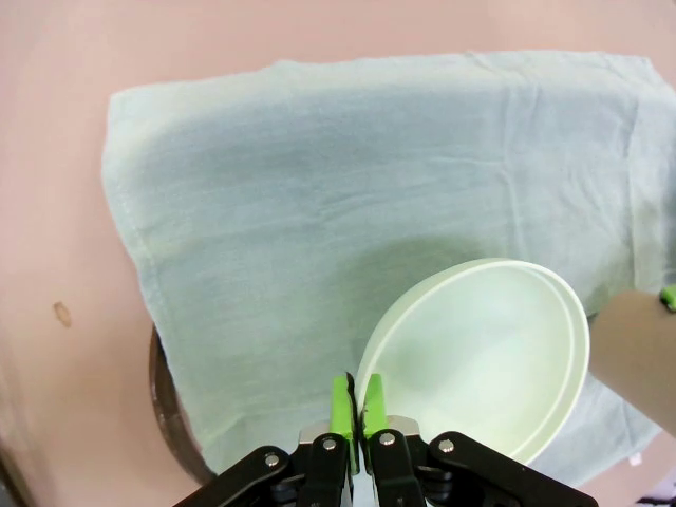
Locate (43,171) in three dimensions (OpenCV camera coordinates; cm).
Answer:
(-14.5, -4.5, 15.2)

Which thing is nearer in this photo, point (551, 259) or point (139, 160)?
point (139, 160)

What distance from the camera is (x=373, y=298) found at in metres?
0.198

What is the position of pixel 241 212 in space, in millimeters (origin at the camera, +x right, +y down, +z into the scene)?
(-42, -23, 173)

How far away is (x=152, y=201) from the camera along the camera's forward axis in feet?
0.533

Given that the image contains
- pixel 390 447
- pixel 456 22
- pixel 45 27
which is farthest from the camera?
pixel 456 22

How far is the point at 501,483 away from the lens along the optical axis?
0.263 feet

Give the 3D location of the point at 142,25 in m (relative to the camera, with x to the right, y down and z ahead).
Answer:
(-0.098, -0.122, 0.155)

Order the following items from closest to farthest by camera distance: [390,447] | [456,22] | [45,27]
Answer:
[390,447] → [45,27] → [456,22]

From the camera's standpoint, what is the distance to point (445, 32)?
0.198m

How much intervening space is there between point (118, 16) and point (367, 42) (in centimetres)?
13.6

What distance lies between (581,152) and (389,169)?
6.13 inches

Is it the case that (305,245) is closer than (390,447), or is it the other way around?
(390,447)

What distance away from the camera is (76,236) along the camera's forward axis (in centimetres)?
16.1

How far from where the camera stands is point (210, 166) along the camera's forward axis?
16.5 centimetres

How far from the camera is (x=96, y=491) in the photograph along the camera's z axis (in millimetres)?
176

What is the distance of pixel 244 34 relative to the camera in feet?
0.557

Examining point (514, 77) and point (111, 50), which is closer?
point (111, 50)

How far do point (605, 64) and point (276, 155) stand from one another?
0.287m

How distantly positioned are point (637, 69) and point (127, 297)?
443 mm

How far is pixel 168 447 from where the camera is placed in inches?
7.29

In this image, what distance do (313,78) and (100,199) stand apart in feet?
0.395

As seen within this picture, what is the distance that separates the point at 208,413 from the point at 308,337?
0.222 ft
